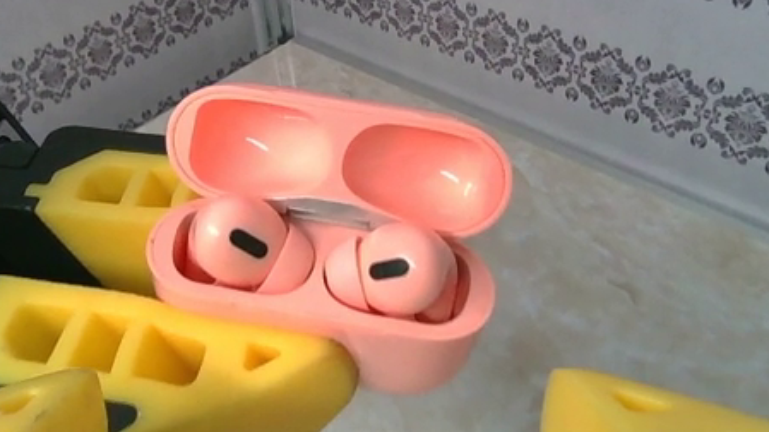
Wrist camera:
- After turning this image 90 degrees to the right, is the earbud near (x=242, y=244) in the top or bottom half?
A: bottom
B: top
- B
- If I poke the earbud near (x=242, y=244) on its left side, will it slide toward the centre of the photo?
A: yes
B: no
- A
